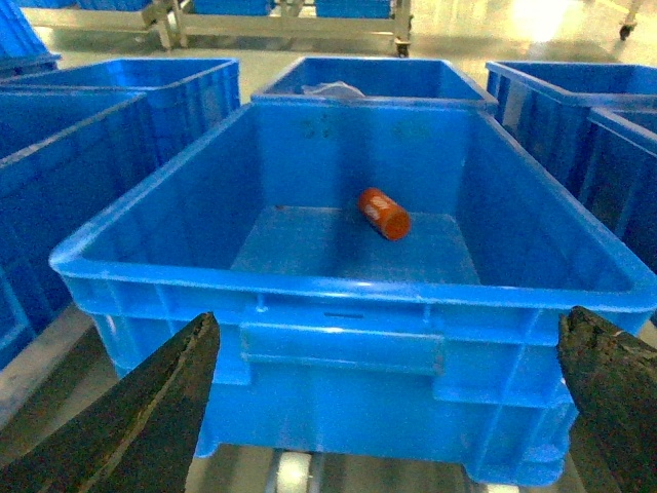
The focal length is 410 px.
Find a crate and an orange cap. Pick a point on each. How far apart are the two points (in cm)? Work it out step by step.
Crate: pixel (368, 344), depth: about 20.2 cm
Orange cap: pixel (382, 211), depth: about 55.0 cm
Offset across the image: about 11.4 cm
Depth offset = 55.0 - 20.2 = 34.8 cm
Straight-line distance = sqrt(offset across the image^2 + depth offset^2) = sqrt(11.4^2 + 34.8^2) = 36.6 cm
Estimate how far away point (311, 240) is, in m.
0.563
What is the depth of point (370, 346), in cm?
20.2
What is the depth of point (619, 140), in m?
0.495
